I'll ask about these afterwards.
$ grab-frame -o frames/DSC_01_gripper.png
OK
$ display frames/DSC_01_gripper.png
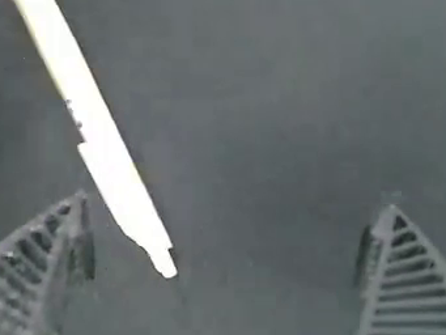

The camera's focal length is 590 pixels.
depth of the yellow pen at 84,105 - 9.2 inches
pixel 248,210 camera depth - 9.8 inches
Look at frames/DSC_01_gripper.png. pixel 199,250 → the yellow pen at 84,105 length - 2.9 inches
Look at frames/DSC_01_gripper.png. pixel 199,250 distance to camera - 9.4 inches
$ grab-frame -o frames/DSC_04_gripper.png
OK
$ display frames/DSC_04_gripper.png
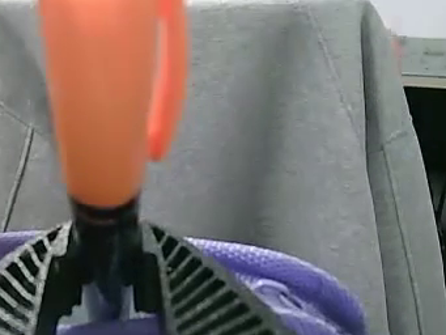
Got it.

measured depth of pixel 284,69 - 22.0 inches
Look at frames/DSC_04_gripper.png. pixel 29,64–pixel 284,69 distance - 10.1 inches
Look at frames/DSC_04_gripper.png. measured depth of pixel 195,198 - 23.5 inches
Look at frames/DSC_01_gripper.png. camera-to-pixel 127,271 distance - 9.1 inches
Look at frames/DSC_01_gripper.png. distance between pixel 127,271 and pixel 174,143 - 2.2 inches
